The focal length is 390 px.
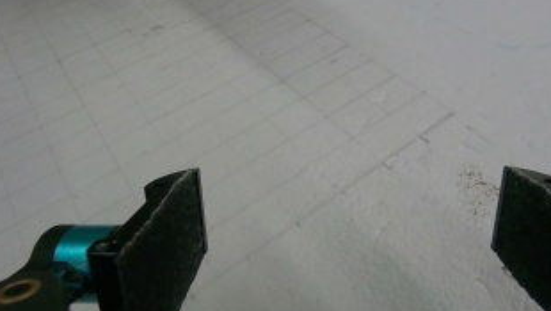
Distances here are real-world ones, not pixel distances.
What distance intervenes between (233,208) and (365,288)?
0.06m

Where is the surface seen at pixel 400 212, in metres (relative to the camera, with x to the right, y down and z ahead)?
(0.050, 0.023, 0.149)

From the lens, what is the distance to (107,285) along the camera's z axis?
0.218ft

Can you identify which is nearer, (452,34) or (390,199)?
(390,199)

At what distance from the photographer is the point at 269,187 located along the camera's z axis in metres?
0.17

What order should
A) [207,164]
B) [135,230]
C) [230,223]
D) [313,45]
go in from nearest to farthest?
[135,230]
[230,223]
[207,164]
[313,45]

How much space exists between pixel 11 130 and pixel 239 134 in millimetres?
127

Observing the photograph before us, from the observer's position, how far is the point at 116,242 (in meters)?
0.07

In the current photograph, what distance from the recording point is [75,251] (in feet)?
0.26

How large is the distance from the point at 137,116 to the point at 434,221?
0.515 ft

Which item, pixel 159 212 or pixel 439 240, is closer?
pixel 159 212

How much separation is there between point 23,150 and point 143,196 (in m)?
0.08

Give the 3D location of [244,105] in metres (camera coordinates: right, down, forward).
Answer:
(-0.016, -0.026, 0.206)

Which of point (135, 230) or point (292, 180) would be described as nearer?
point (135, 230)

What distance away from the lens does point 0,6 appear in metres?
0.33

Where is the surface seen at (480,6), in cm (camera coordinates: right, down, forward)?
(13.0, -9.5, 23.8)

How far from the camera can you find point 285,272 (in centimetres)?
14.0

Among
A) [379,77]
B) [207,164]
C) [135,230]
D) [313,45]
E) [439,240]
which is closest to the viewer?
[135,230]

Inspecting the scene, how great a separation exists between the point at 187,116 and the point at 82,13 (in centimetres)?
15.8

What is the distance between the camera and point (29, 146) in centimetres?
20.9

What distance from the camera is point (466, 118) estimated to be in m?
0.18

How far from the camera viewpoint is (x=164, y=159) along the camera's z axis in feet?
0.62

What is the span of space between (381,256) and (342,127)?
0.228ft
